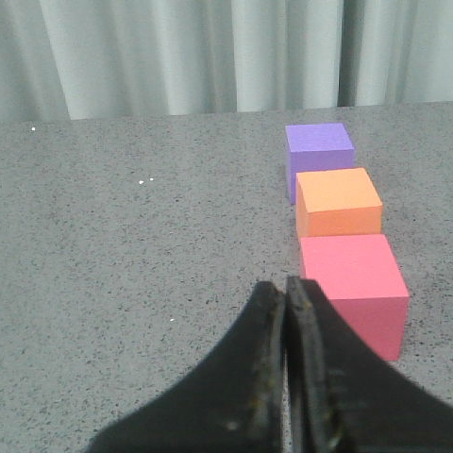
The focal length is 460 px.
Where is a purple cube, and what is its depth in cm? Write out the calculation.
Location: (317, 146)
Edge pixels: (287, 164), (353, 161)
Span in pixels = √((353 - 287)² + (164 - 161)²) = 66 px
Real span ≈ 6.3 cm
Distance from the camera = focal length · real span / span in pixels = 460 · 6.3 / 66 = 43.9 cm
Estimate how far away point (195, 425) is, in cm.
5.8
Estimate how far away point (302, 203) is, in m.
0.372
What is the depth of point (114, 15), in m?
0.614
